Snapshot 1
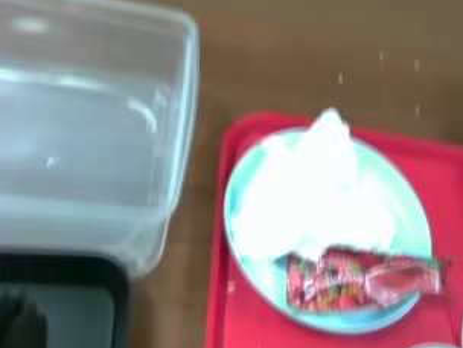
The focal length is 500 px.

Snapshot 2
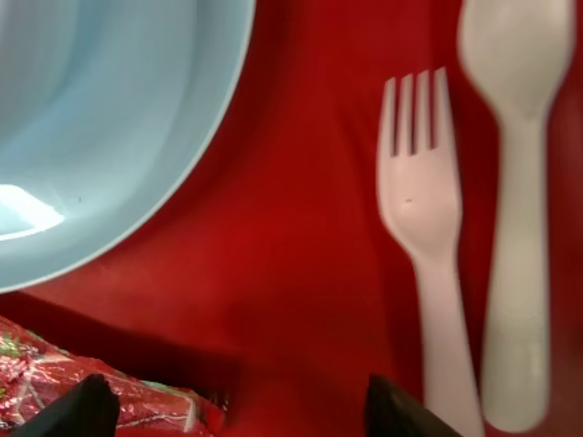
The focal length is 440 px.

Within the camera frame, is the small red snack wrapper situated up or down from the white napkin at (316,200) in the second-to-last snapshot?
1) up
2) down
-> 2
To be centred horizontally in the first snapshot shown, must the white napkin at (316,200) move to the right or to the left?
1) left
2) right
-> 1
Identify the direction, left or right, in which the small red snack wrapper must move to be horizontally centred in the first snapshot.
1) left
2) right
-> 1
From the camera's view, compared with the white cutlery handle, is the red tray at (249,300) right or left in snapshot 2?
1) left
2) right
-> 1
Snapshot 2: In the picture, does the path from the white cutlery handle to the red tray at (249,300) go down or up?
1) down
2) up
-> 2
